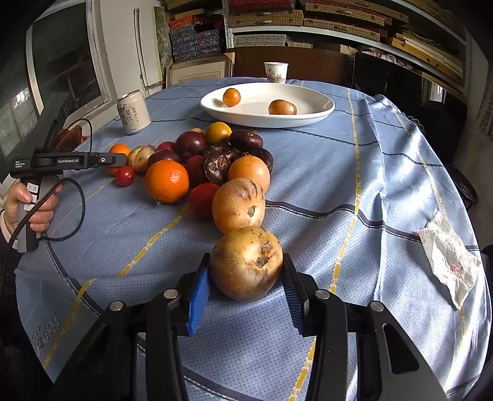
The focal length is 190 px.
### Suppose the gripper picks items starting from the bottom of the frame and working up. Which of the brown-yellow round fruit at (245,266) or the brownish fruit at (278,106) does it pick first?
The brown-yellow round fruit

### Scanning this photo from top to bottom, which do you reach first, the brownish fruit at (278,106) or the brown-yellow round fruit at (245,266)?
The brownish fruit

